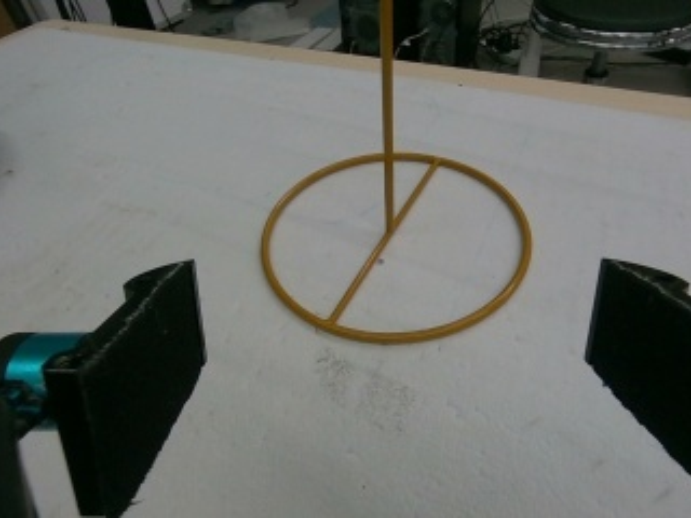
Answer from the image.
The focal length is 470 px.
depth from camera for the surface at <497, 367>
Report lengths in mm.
It's 214 millimetres away.
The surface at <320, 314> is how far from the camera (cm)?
It's 24.5 centimetres away.
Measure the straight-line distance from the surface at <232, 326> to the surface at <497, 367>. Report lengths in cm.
Looks like 13.3 centimetres.
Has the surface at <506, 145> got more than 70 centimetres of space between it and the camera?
no
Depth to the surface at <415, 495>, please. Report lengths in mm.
About 179 millimetres from the camera.
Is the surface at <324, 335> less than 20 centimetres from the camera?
no
